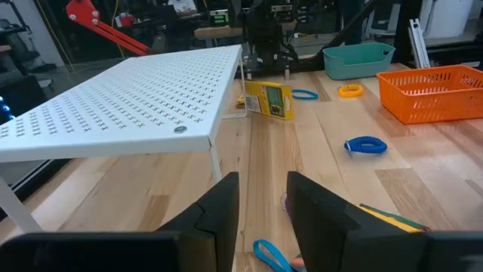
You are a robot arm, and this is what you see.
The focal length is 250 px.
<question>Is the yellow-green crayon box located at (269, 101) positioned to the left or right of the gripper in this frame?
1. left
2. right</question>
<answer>2</answer>
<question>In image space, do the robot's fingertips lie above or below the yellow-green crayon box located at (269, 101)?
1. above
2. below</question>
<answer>2</answer>
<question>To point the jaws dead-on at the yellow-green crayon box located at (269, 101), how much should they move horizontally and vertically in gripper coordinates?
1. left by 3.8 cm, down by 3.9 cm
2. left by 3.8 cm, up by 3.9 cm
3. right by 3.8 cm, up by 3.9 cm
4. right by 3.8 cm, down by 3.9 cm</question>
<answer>4</answer>
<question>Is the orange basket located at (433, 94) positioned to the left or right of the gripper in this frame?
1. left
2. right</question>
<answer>2</answer>
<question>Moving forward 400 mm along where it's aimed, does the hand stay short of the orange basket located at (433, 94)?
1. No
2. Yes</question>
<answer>1</answer>
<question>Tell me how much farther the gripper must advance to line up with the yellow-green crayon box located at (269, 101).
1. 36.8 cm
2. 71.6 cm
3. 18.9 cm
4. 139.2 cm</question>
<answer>1</answer>
